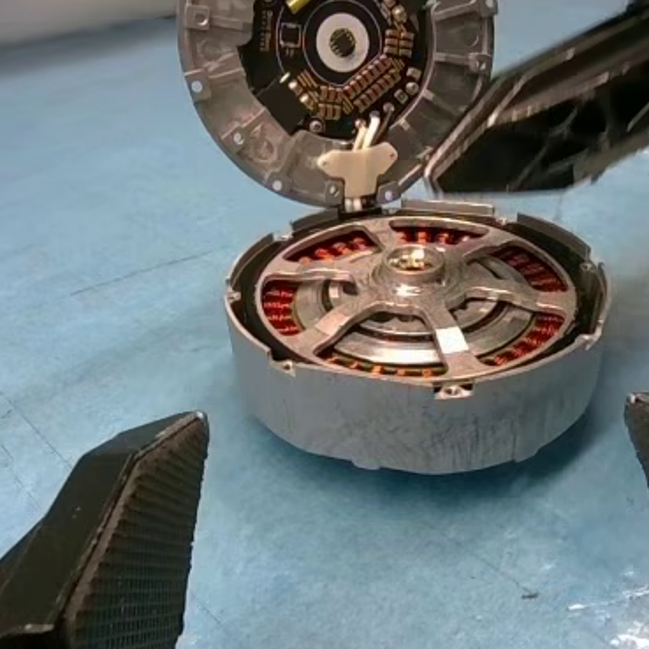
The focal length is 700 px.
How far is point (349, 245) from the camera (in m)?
0.190
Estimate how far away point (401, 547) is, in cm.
13.9
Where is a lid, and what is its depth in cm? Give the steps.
Pixel: (338, 30)
Edge pixels: (182, 58), (491, 58)
Apparent size = 491 - 182 = 309 px
Real size ≈ 8.3 cm
Distance from the camera = focal length × real size / apparent size = 700 × 8.3 / 309 = 18.8 cm
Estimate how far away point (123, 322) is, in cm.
20.7
